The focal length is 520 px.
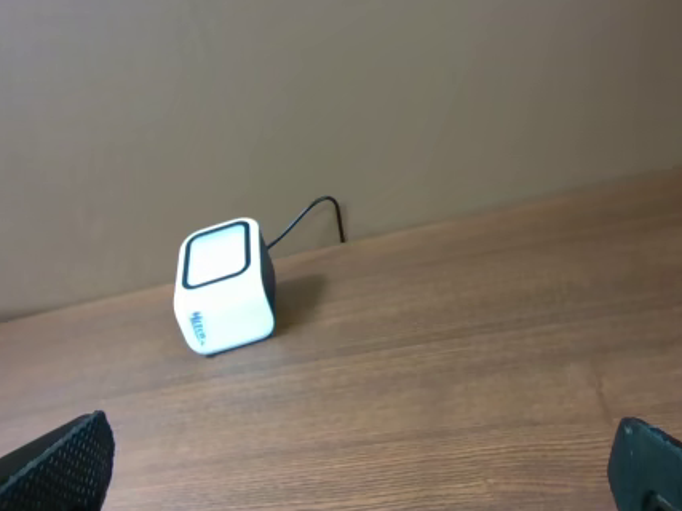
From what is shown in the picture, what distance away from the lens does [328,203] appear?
62.9 centimetres

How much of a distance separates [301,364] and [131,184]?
1.146 feet

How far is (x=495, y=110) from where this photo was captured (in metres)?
0.552

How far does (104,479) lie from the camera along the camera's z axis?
0.311ft

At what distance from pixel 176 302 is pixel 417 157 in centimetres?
30.3

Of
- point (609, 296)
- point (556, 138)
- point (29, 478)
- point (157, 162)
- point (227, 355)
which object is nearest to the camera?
point (29, 478)

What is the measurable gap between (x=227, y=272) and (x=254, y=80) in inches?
8.56

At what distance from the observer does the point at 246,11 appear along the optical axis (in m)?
0.535

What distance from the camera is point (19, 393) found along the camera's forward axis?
0.563 meters

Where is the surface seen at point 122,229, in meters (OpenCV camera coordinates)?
(-0.282, -0.034, 0.679)

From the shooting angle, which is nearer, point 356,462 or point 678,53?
point 356,462

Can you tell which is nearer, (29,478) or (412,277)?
(29,478)

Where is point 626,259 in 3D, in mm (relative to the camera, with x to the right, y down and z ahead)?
(247, 3, 436)

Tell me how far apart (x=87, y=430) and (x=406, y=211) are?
55.3 cm

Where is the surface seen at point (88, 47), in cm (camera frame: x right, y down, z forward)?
(-27.6, -22.8, 57.2)

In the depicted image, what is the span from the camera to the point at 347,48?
54.0 centimetres

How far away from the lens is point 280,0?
20.69 inches

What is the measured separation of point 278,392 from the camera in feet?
1.393

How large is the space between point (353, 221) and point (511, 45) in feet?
0.860

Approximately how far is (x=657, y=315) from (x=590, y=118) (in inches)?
10.45

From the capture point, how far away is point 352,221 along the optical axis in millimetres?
637

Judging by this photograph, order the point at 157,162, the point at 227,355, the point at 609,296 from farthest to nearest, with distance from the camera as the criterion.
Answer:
the point at 157,162, the point at 227,355, the point at 609,296

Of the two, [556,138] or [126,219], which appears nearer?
[556,138]
